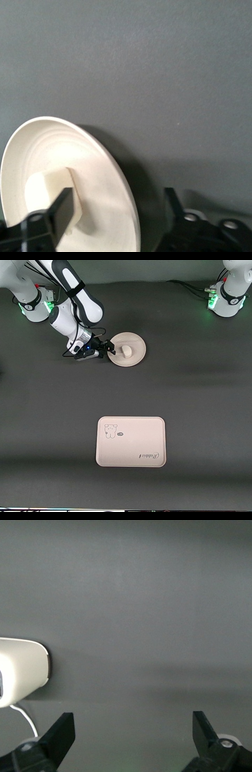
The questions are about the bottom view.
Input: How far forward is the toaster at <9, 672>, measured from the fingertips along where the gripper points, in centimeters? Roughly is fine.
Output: 27
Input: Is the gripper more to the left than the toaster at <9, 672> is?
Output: no
